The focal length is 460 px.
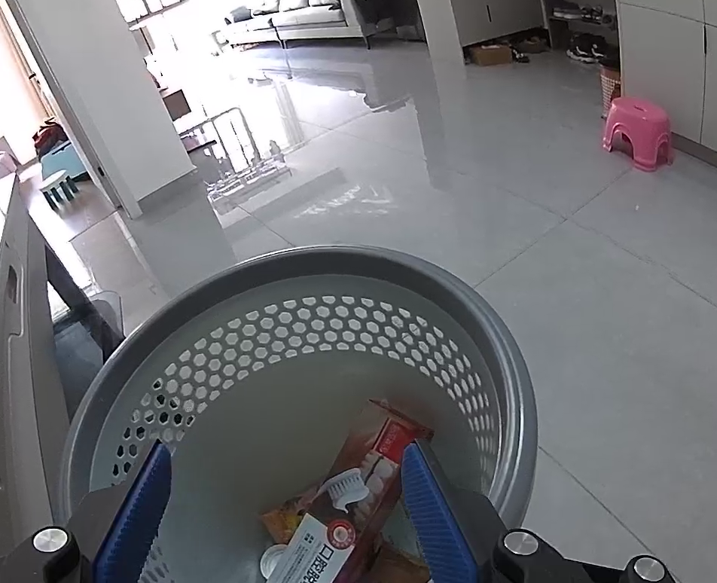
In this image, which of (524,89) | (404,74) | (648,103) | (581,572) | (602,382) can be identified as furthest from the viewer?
(404,74)

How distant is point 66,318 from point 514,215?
4.755 feet

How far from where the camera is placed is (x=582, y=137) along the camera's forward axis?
1949 mm

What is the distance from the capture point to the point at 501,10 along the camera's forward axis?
3.036 meters

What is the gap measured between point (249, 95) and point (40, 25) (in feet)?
7.196

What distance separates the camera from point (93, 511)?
2.90 inches

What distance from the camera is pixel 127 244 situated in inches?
81.51

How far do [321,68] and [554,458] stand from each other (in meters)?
3.773

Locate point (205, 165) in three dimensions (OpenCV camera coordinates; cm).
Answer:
(-88.9, -77.3, 259.8)

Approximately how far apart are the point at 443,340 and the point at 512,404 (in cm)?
9.2

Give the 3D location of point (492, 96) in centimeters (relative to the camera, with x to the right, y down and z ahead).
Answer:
(81.9, -116.0, 250.5)

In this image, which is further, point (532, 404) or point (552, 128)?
point (552, 128)

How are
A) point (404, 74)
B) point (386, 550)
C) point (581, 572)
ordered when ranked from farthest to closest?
point (404, 74) → point (386, 550) → point (581, 572)

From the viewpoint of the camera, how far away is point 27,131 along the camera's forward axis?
4.413 m

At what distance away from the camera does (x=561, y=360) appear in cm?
108.4

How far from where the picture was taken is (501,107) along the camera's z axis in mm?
2359

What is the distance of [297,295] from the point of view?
0.329 meters

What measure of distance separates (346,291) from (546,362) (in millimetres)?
925

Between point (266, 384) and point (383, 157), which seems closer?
point (266, 384)

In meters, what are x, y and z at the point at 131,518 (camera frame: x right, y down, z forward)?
(-0.044, 0.045, 0.075)

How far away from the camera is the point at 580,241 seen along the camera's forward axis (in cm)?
140.6

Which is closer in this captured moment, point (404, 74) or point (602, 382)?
point (602, 382)

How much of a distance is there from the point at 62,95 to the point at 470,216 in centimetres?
197.4
